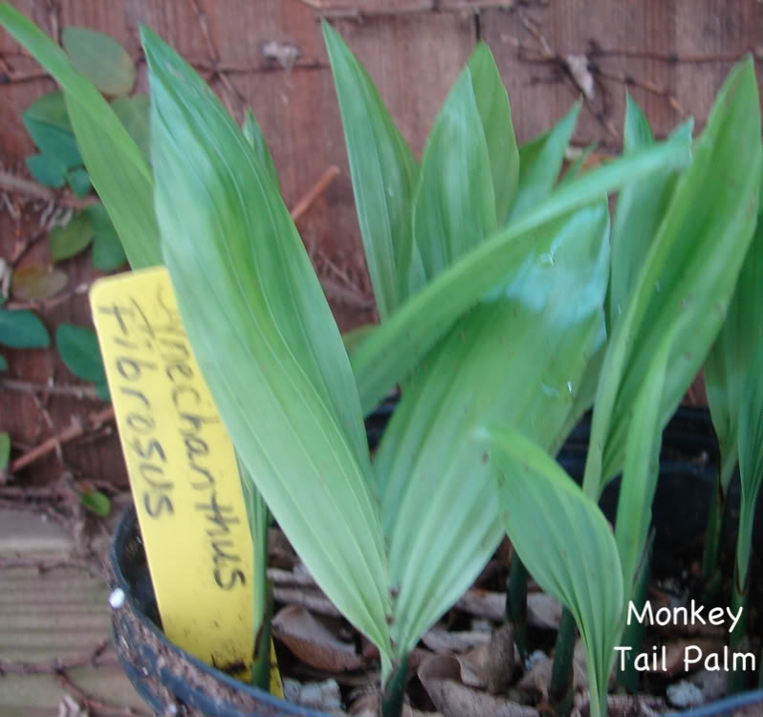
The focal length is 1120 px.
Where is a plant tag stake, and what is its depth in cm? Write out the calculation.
Pixel: (178, 473)
Edge pixels: (128, 274), (235, 676)
Size in pixels = sqrt((235 - 128)^2 + (676 - 274)^2) = 416 px
True size ≈ 11.0 cm
Depth = focal length * true size / size in pixels = 1120 * 11.0 / 416 = 29.6 cm
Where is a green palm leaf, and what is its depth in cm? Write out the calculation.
Pixel: (266, 338)
Edge pixels: (151, 32), (385, 668)
Size in pixels = sqrt((385 - 151)^2 + (668 - 32)^2) = 678 px
True size ≈ 15.7 cm
Depth = focal length * true size / size in pixels = 1120 * 15.7 / 678 = 25.9 cm
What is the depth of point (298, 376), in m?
0.261
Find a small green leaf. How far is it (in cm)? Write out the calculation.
Pixel: (485, 273)
Edge pixels: (356, 377), (674, 139)
Size in pixels = sqrt((674 - 356)^2 + (377 - 139)^2) = 397 px
True size ≈ 9.5 cm
Depth = focal length * true size / size in pixels = 1120 * 9.5 / 397 = 26.8 cm
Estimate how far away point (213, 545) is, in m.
0.304
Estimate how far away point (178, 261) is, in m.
0.243
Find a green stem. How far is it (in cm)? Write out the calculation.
Pixel: (636, 626)
Edge pixels: (626, 689), (653, 529)
Size in pixels = sqrt((653 - 626)^2 + (689 - 529)^2) = 162 px
True size ≈ 4.7 cm
Depth = focal length * true size / size in pixels = 1120 * 4.7 / 162 = 32.5 cm
